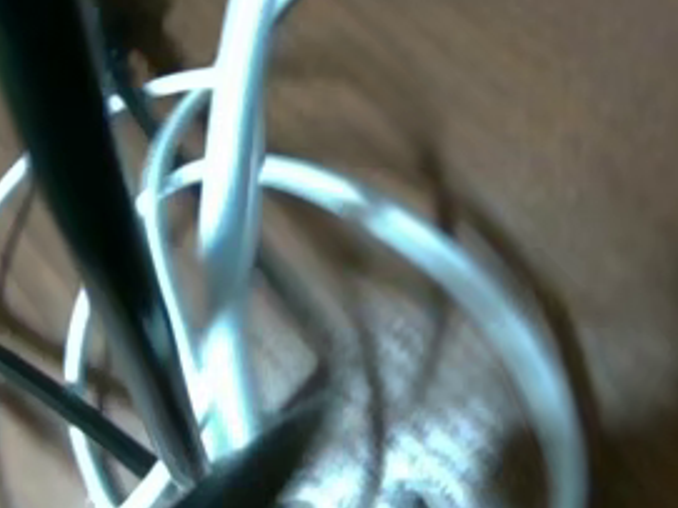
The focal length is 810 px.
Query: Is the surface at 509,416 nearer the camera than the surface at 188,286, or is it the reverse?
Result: surface at 509,416
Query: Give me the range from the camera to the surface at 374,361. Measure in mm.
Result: 126
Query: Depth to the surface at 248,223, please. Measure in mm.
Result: 137
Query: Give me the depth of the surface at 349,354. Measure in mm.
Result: 129
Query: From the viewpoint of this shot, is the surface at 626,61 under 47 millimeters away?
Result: no
